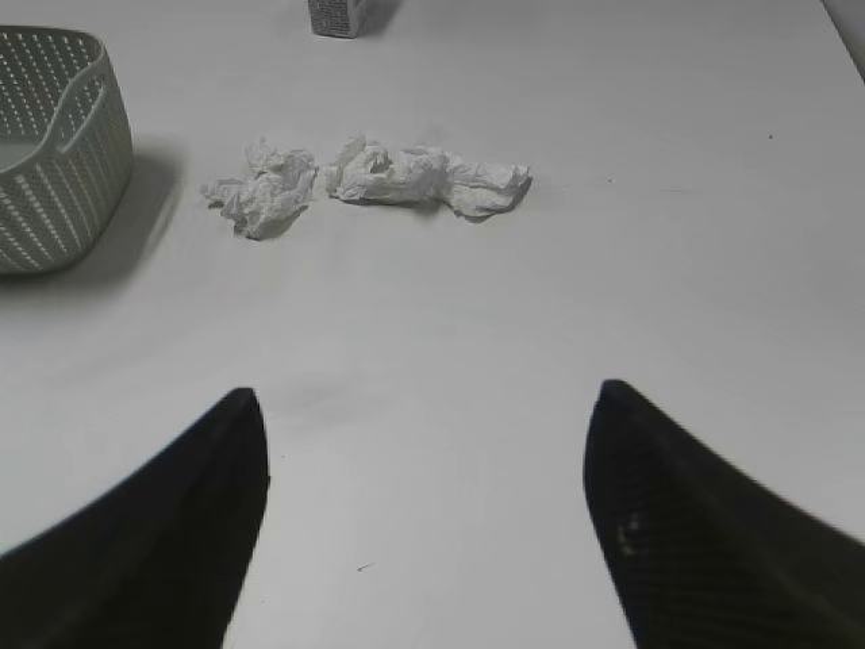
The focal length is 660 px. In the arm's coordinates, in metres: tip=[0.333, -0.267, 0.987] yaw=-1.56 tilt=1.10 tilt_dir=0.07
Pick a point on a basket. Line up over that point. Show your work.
Basket: pixel (64, 125)
Going straight down, the gripper lands: below the image
Offset right in the image ≈ -0.225 m
Offset up in the image ≈ 0.277 m
Image right, in the arm's axes = (cos(yaw), sin(yaw)) = (cos(-1.56), sin(-1.56)) = (0.011, -1.000)
Image up, in the arm's axes = (-sin(yaw), cos(yaw)) = (1.000, 0.011)
Move = offset right × image right + offset up × image up = -0.225 × (0.011, -1.000) + 0.277 × (1.000, 0.011) = (0.275, 0.228) m
Goal = tip + move = (0.333, -0.267) + (0.275, 0.228) = (0.608, -0.039) m
Distance to move = √(0.275² + 0.228²) = 0.357 m
Lined up before the move (within 0.02 m)? 0.357 ≥ 0.02, so no
